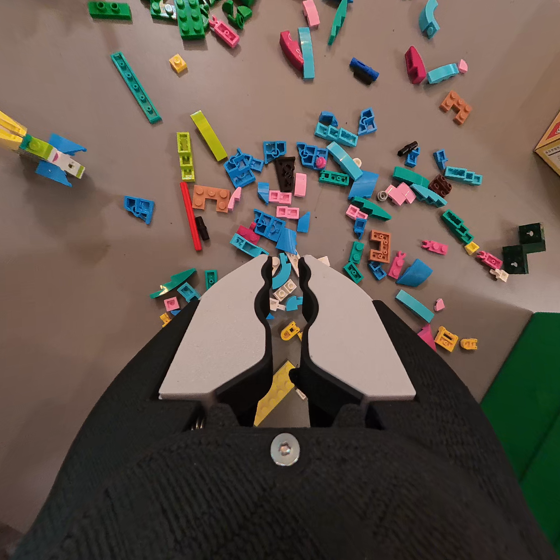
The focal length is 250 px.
Tell me the distance between the camera and the grey table @ (68, 282).
16.8 centimetres
Tell me the distance between the camera and pixel (273, 135).
18.4 centimetres
Tell me the distance between the camera and pixel (348, 58).
19.0 centimetres
Tell me the distance between the camera and pixel (142, 261).
17.4 centimetres
Tell me the distance between the camera and pixel (249, 413).
18.1 centimetres
